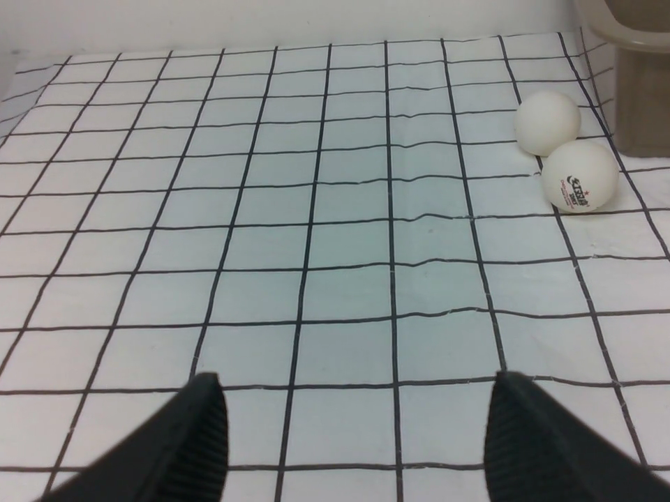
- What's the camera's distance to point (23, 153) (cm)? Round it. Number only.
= 42
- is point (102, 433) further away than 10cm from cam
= Yep
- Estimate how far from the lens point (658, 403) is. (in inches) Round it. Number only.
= 10
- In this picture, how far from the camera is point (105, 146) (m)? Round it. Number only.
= 0.42
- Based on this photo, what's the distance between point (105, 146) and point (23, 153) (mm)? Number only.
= 54
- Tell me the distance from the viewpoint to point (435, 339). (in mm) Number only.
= 283
